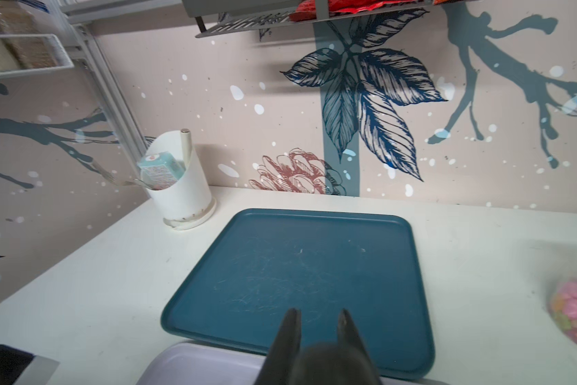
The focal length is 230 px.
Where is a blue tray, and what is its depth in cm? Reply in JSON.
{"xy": [317, 262], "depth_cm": 40.1}
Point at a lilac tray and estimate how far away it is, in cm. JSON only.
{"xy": [191, 370], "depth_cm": 28.5}
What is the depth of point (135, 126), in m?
0.64
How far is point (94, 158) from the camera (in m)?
0.58
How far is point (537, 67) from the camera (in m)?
0.39
